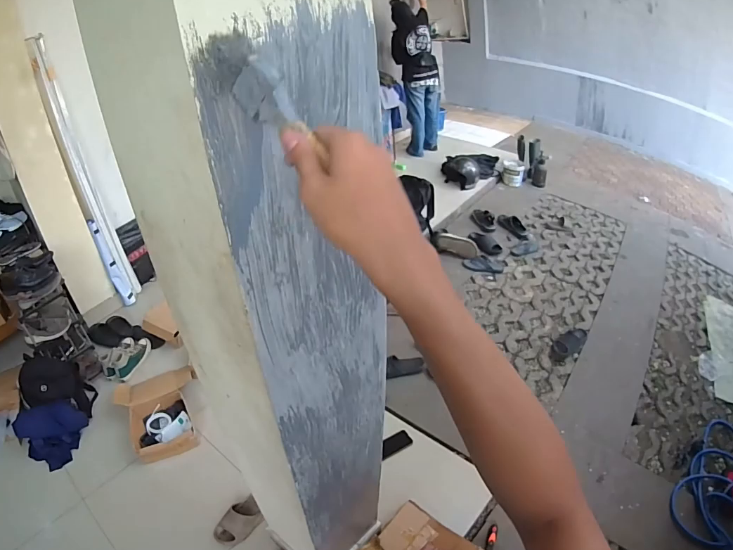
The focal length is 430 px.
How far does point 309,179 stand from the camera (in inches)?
11.33

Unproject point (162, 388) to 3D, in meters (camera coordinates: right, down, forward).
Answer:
(-0.878, 0.489, 1.680)

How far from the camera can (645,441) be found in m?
1.597

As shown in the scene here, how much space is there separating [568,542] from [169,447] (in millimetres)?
1655

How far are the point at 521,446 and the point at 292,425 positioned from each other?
0.422 m

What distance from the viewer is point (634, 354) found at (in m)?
1.973

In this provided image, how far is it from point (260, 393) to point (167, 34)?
45.5 centimetres

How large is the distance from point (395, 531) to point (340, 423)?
0.795m

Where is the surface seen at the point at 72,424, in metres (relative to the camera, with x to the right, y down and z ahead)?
(-1.246, 0.632, 1.456)

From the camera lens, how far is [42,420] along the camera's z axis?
143.1 centimetres

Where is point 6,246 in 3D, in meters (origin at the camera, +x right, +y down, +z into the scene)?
(-1.938, -0.207, 1.753)

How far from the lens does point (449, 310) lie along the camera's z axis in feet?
0.877

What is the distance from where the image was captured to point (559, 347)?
2007 mm

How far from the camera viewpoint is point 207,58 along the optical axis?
313mm

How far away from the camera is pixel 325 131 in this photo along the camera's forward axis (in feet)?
1.004

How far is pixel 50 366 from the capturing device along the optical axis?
147.1cm

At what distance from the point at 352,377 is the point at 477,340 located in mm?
464
